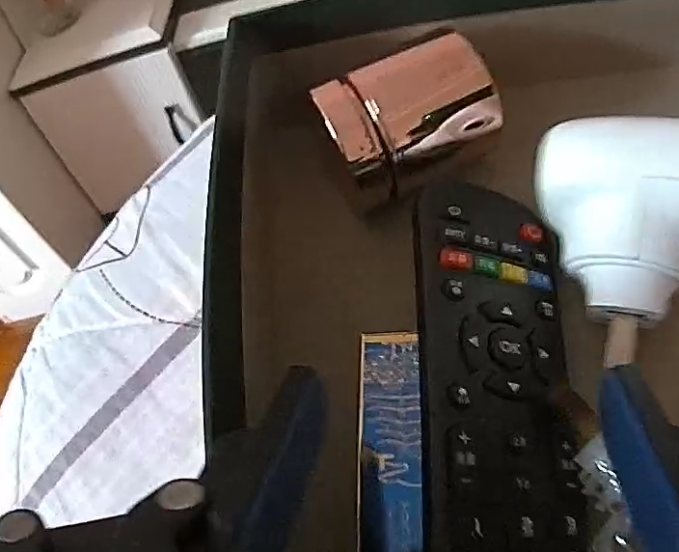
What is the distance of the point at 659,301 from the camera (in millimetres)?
134

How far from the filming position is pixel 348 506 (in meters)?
0.15

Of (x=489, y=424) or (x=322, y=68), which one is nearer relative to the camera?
(x=489, y=424)

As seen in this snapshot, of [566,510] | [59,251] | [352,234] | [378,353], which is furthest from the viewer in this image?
[59,251]

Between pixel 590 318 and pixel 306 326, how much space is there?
8.3 cm

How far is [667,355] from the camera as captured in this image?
5.90 inches

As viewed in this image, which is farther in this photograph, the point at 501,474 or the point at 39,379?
the point at 39,379

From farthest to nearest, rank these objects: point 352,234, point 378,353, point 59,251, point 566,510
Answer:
point 59,251 > point 352,234 > point 378,353 > point 566,510

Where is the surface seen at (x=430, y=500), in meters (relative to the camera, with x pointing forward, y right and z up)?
(0.124, 0.018, -0.050)

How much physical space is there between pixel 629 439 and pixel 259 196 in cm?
12.5

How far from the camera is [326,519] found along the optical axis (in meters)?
0.15

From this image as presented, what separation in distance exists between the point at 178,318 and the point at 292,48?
9.8cm

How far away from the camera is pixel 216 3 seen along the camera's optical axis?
2.851 feet

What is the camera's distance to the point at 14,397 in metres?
0.20

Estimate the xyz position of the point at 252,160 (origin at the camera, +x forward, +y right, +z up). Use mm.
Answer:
(176, -27, 34)

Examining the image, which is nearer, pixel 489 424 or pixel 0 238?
pixel 489 424

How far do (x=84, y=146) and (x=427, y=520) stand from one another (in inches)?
39.64

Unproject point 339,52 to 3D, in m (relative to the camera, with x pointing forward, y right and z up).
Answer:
(0.195, -0.002, 0.076)

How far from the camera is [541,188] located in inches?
5.70

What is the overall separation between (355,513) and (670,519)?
0.09 m

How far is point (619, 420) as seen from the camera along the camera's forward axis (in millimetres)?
95

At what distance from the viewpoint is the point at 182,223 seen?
21.6 cm

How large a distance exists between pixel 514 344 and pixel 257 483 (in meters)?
0.08
